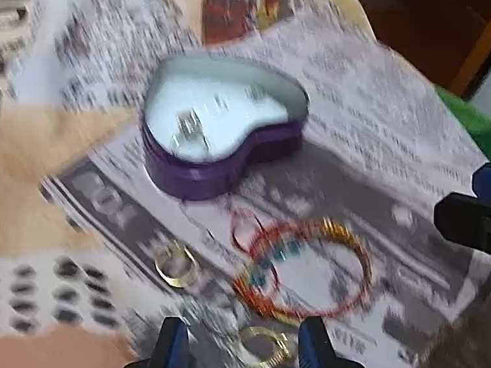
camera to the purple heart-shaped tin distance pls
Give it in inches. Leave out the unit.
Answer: 9.0
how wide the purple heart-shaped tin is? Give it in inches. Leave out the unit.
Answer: 3.7
